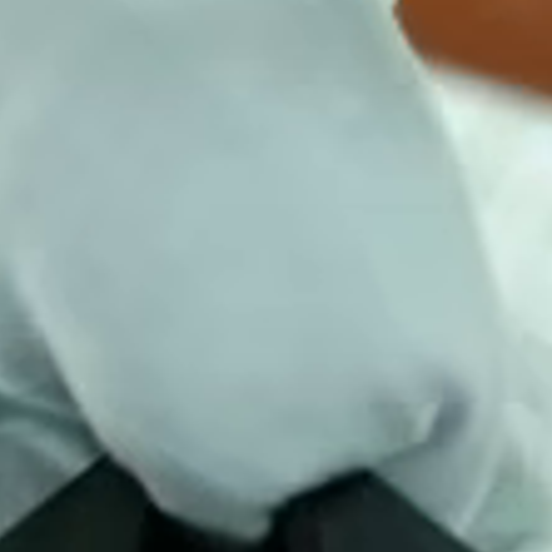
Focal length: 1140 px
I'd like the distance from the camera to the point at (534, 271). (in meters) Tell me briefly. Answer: The point at (534, 271) sits 0.659 meters from the camera.
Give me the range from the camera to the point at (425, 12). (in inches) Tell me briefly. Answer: Measured from the camera, the point at (425, 12) is 30.9 inches away.
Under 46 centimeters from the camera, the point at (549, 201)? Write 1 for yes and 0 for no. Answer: 0
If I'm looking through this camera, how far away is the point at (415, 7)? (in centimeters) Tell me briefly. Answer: In this image, the depth of the point at (415, 7) is roughly 78.8 centimeters.
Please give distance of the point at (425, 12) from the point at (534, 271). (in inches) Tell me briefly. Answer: Between the point at (425, 12) and the point at (534, 271), the distance is 8.8 inches.
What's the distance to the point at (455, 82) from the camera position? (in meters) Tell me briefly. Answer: Relative to the camera, the point at (455, 82) sits at a depth of 0.746 meters.
